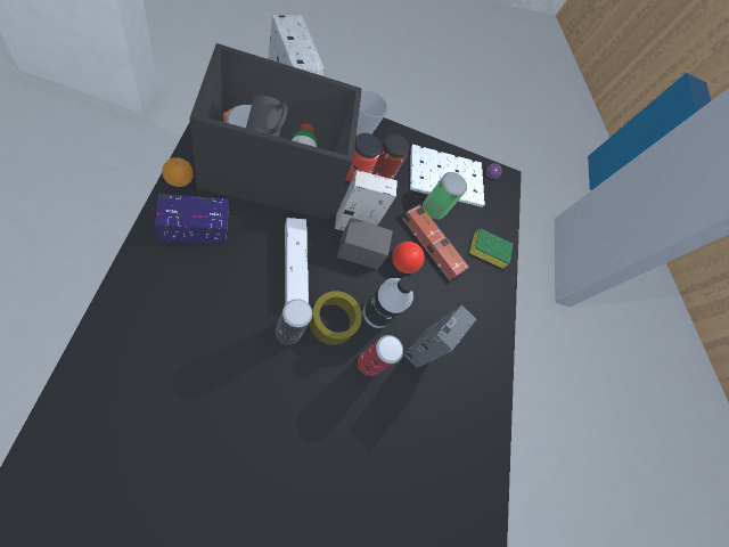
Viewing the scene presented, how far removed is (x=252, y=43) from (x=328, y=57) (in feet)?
1.46

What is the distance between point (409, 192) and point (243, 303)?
520 millimetres

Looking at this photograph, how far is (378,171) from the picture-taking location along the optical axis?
1.04m

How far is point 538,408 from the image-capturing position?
6.616ft

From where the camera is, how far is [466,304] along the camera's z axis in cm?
102.4

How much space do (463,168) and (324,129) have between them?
419 millimetres

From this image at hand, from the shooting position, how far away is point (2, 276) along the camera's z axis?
5.199 ft

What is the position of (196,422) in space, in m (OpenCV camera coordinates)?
(-0.301, 0.266, 0.758)

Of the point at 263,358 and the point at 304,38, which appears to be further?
the point at 304,38

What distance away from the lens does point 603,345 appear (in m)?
2.28

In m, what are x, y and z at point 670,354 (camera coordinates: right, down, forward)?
(1.728, 0.460, 2.396)

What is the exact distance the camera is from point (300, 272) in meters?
0.89

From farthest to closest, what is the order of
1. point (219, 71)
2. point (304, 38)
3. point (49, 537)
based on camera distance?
point (304, 38) → point (219, 71) → point (49, 537)

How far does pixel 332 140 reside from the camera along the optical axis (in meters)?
1.03

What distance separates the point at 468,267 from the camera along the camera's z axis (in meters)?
1.03

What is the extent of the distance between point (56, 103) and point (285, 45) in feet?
5.31

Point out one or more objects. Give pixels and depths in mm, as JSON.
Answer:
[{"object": "sponge", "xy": [491, 248], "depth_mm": 1075}, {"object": "can", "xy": [293, 321], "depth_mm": 744}, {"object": "box", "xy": [365, 243], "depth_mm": 920}, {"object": "jar", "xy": [365, 154], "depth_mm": 963}]

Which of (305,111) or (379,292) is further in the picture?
(305,111)
